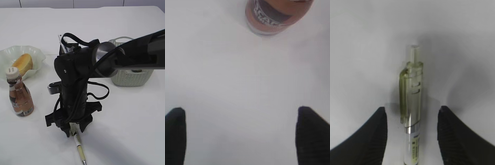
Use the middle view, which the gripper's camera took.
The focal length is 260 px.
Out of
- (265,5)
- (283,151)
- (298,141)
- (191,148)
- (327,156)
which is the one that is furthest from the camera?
(283,151)

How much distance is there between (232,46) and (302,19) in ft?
0.33

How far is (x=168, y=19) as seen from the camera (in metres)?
0.30

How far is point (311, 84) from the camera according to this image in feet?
1.09

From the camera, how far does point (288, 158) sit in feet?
1.06

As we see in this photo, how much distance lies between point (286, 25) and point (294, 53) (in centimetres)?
7.1

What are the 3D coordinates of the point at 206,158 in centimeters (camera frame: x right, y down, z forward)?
(-4.7, 8.5, 30.1)

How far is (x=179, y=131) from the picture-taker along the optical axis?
106 mm

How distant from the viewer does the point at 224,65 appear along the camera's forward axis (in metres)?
0.31

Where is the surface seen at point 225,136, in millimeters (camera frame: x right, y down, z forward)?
(-25, 62, 307)

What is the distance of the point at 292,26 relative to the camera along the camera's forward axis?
331 millimetres

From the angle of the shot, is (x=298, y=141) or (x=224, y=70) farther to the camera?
(x=224, y=70)

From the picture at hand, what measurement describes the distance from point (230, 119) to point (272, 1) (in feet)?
0.48

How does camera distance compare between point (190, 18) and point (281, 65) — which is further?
point (281, 65)

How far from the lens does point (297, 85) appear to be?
0.33m

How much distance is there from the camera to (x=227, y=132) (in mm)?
308

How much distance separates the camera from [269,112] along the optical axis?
1.049 ft

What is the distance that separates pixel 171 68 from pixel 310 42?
0.583ft

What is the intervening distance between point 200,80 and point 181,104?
0.112 feet

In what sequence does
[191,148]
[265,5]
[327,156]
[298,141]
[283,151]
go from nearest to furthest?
[327,156]
[298,141]
[265,5]
[191,148]
[283,151]

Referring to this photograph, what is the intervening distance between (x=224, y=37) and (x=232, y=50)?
18mm

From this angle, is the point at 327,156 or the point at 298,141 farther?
the point at 298,141

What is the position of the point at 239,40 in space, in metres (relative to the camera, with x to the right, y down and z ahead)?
(-0.010, -0.052, 0.315)
